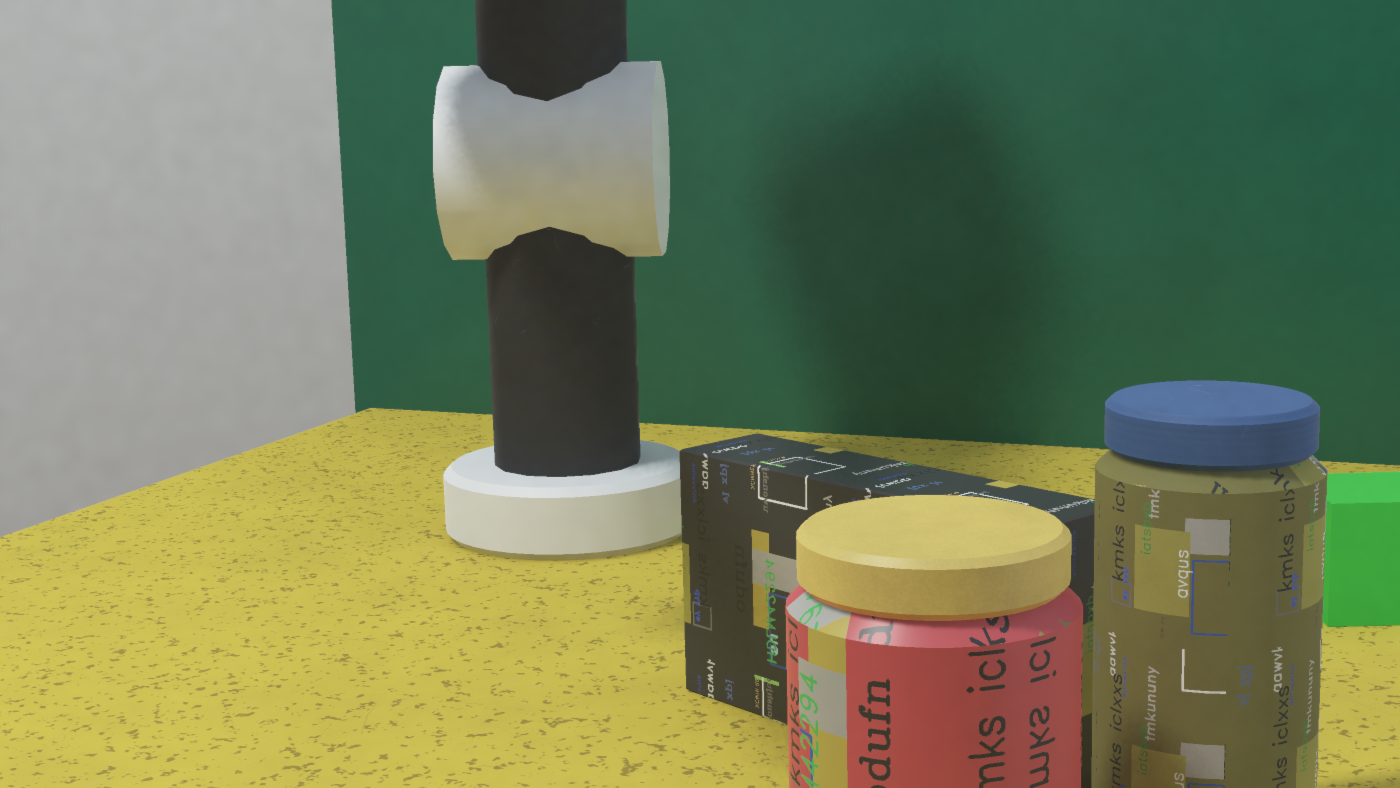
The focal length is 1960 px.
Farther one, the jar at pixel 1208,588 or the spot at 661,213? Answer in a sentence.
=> Out of the jar at pixel 1208,588 and the spot at 661,213, the one further from the camera is the spot at 661,213.
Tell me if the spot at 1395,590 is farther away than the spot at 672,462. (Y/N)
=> N
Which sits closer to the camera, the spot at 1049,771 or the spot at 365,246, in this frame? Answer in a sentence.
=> Out of the spot at 1049,771 and the spot at 365,246, closest to the camera is the spot at 1049,771.
